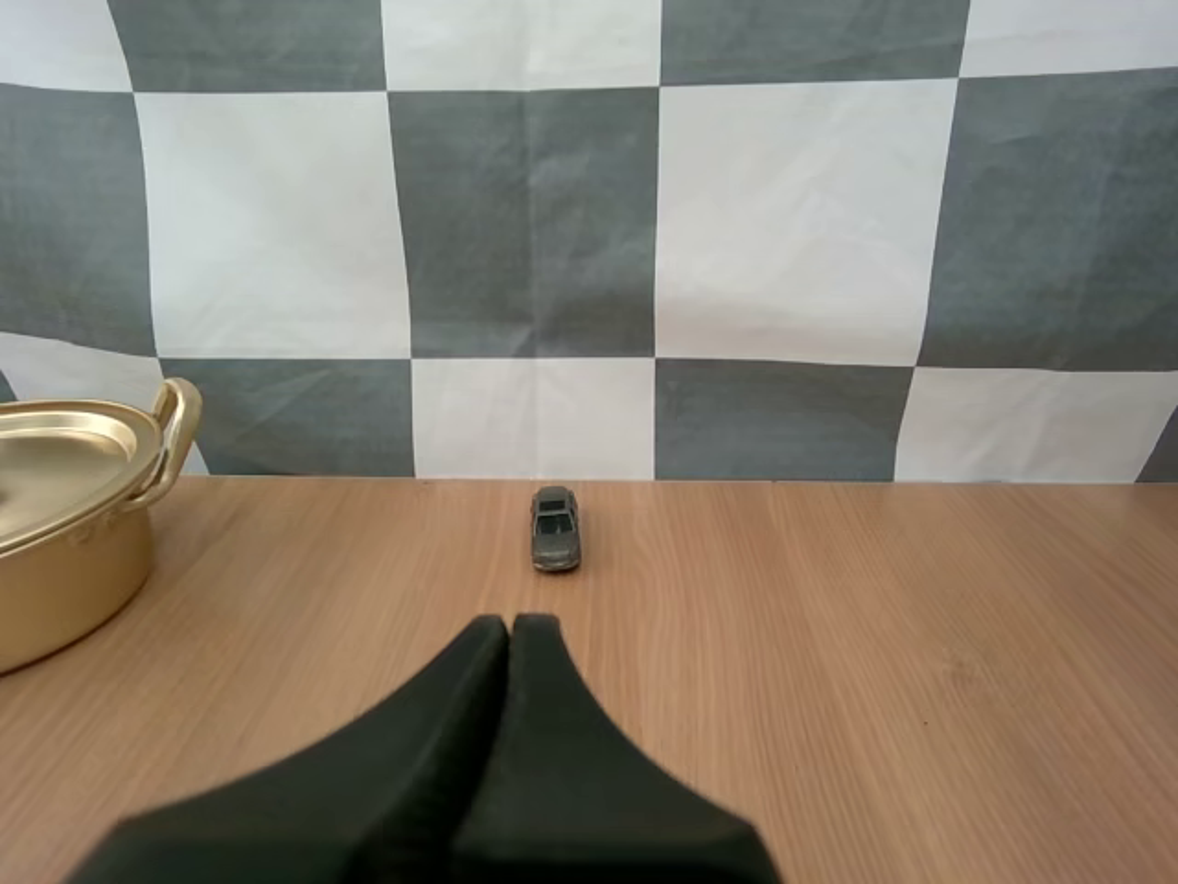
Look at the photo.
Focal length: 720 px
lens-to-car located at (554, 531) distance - 38.0 centimetres
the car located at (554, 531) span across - 2.5 centimetres
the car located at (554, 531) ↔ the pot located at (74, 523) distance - 21.8 centimetres
